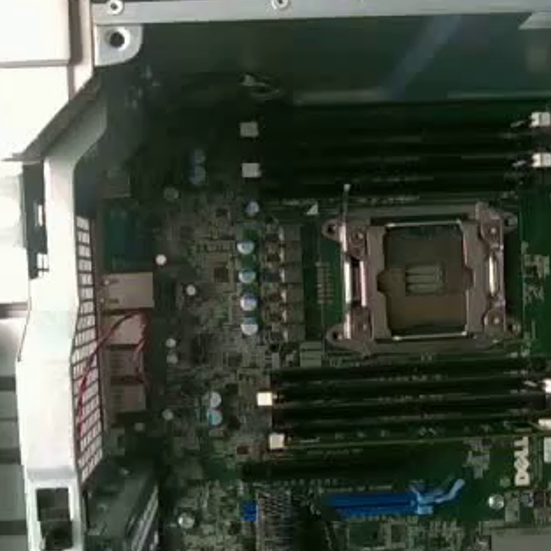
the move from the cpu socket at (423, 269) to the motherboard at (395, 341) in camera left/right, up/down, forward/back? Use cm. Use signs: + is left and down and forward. [+1.5, +3.7, -0.1]
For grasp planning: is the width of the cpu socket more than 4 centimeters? Yes
